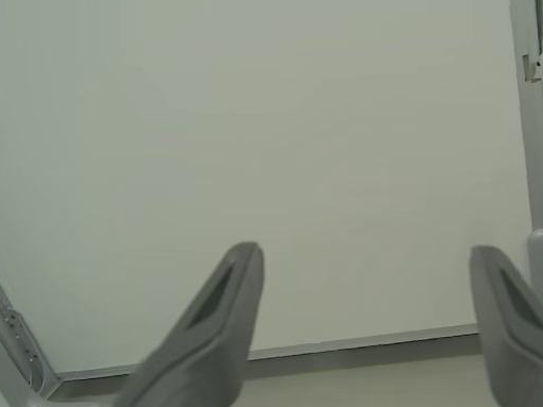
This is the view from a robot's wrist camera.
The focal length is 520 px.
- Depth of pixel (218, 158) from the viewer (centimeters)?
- 83.3 centimeters.
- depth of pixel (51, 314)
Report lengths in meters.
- 1.044 meters.
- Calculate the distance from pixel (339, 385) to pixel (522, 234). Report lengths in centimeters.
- 41.8 centimeters.
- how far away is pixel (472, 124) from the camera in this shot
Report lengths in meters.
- 0.718 meters.
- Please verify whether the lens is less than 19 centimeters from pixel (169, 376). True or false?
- True.
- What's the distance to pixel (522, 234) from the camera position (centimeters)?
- 75.8 centimeters.
